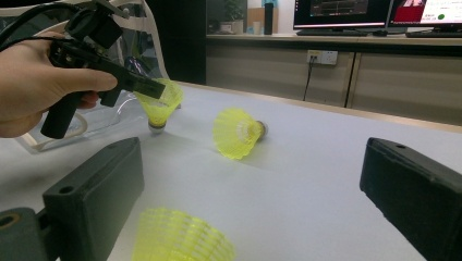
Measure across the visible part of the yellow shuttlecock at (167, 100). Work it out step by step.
Actual size: about 5.9 cm
Edges: (144, 111), (182, 93)
Size in pixels = sqrt((182 - 144)^2 + (111 - 93)^2) = 42 px
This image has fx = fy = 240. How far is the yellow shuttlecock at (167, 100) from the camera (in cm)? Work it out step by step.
Distance from the camera = focal length * actual size / size in pixels = 240 * 5.9 / 42 = 33.7 cm
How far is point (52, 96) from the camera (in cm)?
22.1
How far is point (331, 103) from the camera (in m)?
1.511
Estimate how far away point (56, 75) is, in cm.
21.9
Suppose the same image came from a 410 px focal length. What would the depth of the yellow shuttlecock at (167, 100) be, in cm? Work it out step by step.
Distance from the camera = focal length * actual size / size in pixels = 410 * 5.9 / 42 = 57.6 cm
